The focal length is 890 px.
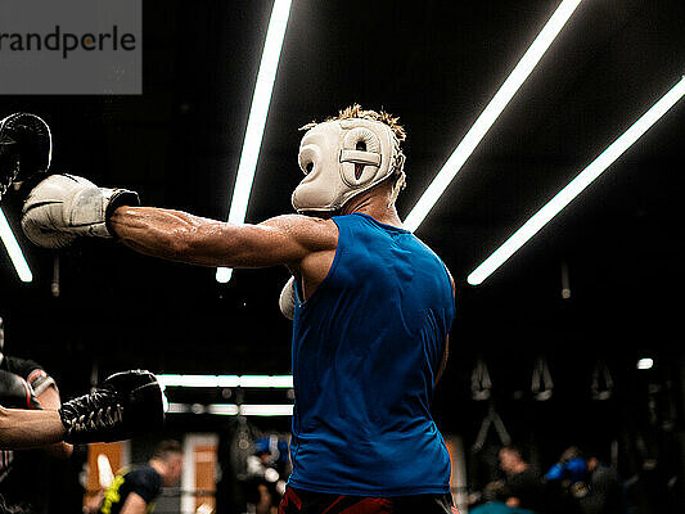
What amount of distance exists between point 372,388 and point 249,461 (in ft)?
26.4

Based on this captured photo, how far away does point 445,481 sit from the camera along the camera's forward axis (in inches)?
78.0

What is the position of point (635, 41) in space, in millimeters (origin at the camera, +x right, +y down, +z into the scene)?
(1646, -1209, 5031)

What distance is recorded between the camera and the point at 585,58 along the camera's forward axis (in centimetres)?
523

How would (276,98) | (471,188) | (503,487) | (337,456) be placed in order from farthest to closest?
(503,487) > (471,188) > (276,98) > (337,456)

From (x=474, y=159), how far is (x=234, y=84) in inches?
80.6

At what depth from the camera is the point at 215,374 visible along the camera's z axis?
14029 millimetres

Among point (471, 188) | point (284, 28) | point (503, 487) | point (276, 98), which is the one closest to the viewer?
point (284, 28)

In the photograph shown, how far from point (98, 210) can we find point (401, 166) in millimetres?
881

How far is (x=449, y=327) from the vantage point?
2212 millimetres

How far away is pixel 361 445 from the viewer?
190 cm

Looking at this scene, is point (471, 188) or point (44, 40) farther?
point (471, 188)

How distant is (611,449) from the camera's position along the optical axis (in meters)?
15.0

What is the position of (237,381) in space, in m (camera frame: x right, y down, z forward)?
(-1.68, 1.98, 14.22)

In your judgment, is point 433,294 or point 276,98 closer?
point 433,294

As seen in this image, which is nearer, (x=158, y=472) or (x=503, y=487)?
(x=158, y=472)

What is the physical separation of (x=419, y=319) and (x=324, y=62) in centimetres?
344

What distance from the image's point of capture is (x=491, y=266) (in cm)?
889

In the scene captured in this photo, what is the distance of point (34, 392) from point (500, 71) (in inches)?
124

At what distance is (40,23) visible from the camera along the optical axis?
472 centimetres

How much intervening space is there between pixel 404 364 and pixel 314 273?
0.29m

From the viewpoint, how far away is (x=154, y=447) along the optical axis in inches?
681

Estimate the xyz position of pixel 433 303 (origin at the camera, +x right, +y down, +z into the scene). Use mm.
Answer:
(214, 110, 2098)
